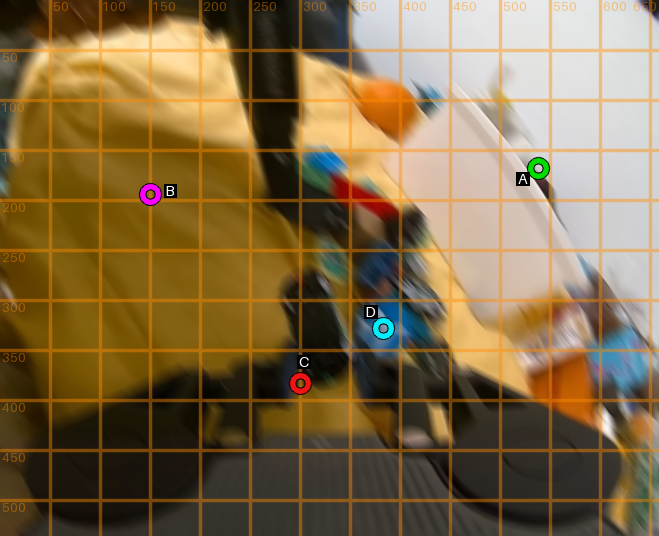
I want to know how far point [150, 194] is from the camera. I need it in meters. 0.149m
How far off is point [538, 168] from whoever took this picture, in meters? 0.627m
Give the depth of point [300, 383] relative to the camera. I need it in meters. 0.155m
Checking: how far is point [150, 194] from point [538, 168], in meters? 0.848m
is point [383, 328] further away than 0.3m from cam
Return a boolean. False
